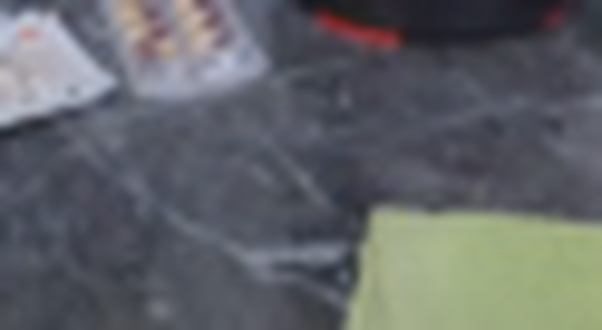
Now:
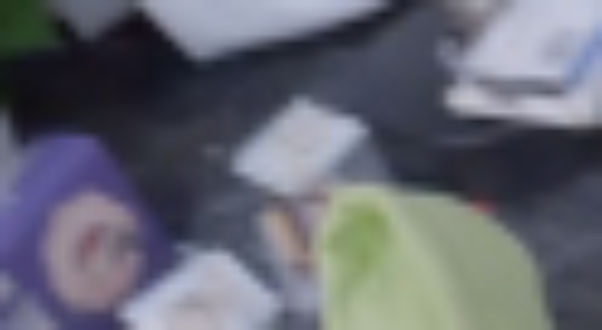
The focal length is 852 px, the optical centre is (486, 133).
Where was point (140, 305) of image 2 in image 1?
out of view
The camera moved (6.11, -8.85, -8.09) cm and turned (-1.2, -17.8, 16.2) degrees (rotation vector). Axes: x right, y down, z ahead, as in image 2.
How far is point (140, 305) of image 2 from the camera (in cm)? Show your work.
In image 1: out of view, so can't triangulate
Depth by eye ≈ 46.1 cm
